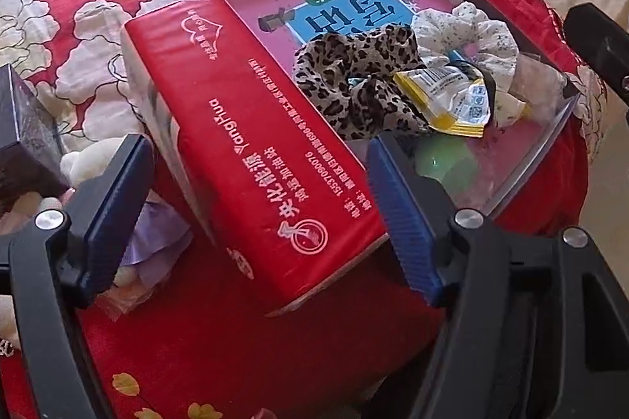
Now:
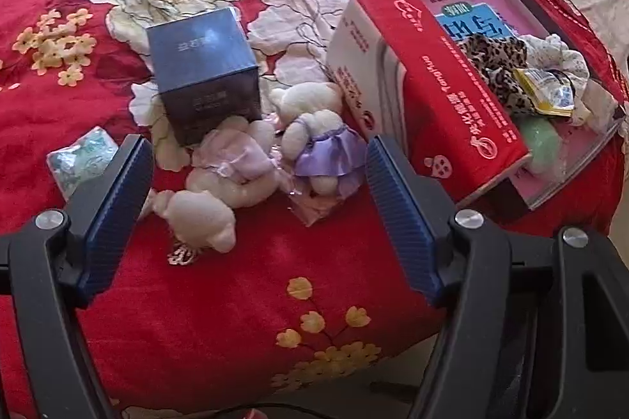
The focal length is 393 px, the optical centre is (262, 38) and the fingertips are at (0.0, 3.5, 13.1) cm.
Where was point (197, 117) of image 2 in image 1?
out of view
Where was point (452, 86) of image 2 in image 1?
[253, 142]
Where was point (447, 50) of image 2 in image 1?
[257, 81]
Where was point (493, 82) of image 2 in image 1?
[355, 103]
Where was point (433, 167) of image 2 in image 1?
[236, 261]
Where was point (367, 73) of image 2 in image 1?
[153, 127]
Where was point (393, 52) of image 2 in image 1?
[164, 102]
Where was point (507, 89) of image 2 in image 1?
[379, 108]
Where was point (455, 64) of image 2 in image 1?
[266, 102]
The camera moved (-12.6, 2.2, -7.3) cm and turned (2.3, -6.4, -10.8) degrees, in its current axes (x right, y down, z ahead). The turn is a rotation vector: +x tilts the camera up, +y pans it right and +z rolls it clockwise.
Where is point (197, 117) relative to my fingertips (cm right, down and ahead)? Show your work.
Same point in image 1: out of view, so can't triangulate
Depth by eye ~ 28.9 cm
Right of the camera ~ -4.9 cm
Down from the camera ~ 6.0 cm
From the fingertips = (right, down, depth) - fingertips = (-4.9, 6.0, 28.9) - (0.0, 3.5, 13.1) = (-4.9, 2.5, 15.8) cm
Is that point where the fingertips would close? no
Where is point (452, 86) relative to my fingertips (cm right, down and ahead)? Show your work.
Same point in image 1: (253, 142)
Lens distortion: too large to triangulate
Depth by eye ~ 25.0 cm
Right of the camera ~ 13.2 cm
Down from the camera ~ 3.4 cm
From the fingertips = (right, down, depth) - fingertips = (13.2, 3.4, 25.0) - (0.0, 3.5, 13.1) = (13.2, -0.1, 11.9) cm
Is that point where the fingertips would close? no
